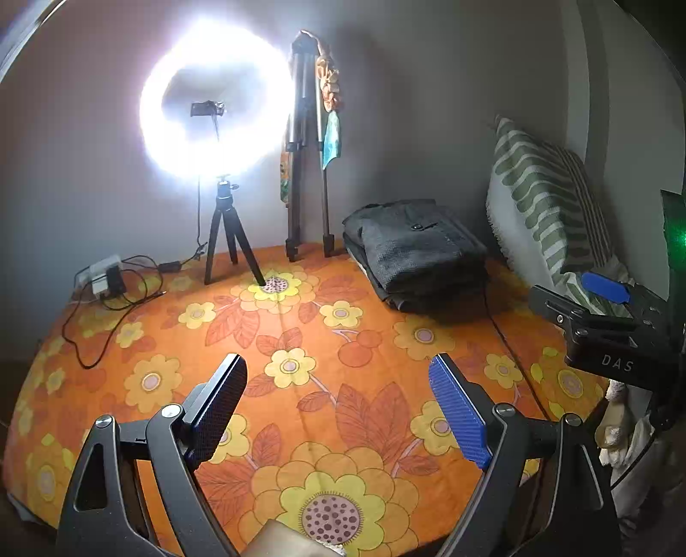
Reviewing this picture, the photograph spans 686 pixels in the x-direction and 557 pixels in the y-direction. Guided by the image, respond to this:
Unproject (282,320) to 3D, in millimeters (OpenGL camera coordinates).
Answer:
(-86, -52, -386)

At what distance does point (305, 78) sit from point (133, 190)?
1.377 feet

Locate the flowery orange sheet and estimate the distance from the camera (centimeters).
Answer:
[322,386], 29.0 centimeters

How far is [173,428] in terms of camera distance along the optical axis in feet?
0.198

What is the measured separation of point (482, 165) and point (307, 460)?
0.790 m

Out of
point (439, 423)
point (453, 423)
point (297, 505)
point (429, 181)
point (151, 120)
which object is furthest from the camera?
point (429, 181)

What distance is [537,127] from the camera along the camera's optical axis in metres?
0.579

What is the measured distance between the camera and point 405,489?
0.185m

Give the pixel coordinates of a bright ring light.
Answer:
(215,101)

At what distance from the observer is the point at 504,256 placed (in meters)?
0.584

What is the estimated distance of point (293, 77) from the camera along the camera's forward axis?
0.347 m

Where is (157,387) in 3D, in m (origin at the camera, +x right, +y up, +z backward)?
(-0.229, -0.128, -0.256)

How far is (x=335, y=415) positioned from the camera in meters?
0.257

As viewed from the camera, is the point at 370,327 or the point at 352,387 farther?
the point at 370,327

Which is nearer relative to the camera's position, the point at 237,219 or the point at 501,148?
the point at 237,219

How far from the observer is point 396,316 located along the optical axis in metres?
0.402

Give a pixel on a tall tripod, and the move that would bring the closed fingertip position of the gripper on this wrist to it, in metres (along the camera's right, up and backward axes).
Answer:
(293, 171), offset (-0.085, 0.244, -0.322)

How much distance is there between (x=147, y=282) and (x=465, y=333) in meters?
0.616

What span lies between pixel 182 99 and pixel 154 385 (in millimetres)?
467

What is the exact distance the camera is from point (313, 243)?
2.012 feet
